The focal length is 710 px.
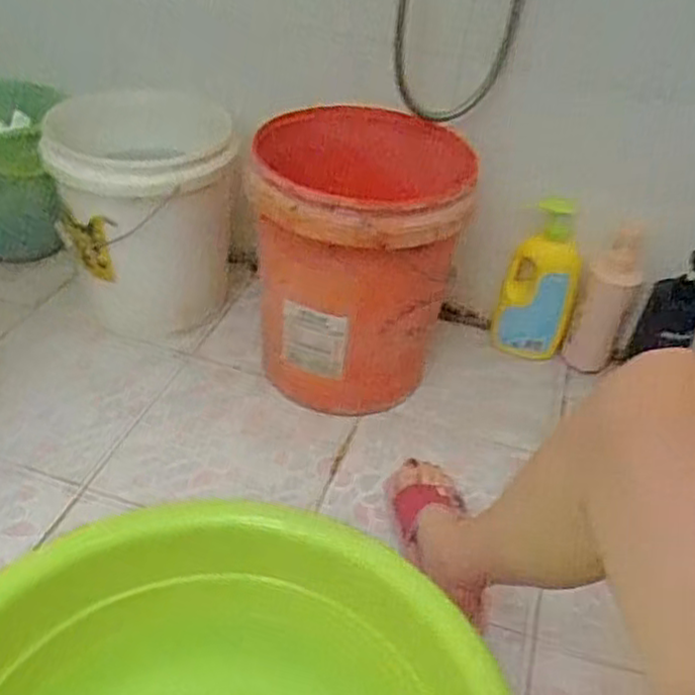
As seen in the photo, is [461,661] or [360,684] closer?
[461,661]

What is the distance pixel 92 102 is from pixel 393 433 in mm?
816

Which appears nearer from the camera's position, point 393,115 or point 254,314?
point 393,115

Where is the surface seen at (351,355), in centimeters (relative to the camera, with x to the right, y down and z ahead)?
(0.5, 1.1, 102.7)

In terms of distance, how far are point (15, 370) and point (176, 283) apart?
0.280 m

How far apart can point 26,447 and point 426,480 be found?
1.800 ft

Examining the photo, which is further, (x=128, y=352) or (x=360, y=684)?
(x=128, y=352)

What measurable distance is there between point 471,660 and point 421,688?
2.59 inches

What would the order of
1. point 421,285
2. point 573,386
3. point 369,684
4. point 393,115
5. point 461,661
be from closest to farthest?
point 461,661 < point 369,684 < point 421,285 < point 393,115 < point 573,386

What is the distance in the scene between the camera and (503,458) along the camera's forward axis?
1043mm

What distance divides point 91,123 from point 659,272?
3.492 ft

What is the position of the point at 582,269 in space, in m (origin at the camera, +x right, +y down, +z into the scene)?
(0.379, -0.126, 1.146)

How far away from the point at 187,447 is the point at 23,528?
23.2cm

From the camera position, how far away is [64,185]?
3.239 feet

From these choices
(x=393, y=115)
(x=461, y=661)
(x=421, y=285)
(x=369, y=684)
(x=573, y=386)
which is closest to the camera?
(x=461, y=661)

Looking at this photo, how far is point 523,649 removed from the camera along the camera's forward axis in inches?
32.04

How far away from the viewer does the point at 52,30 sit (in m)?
1.164

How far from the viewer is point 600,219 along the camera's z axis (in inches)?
42.79

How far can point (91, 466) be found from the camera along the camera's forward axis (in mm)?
963

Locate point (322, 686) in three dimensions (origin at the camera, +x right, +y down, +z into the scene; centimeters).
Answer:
(-2.5, 34.7, 72.8)

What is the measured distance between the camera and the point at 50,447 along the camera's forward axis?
983 mm

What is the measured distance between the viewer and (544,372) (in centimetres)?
123.9

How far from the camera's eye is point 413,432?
1.064m
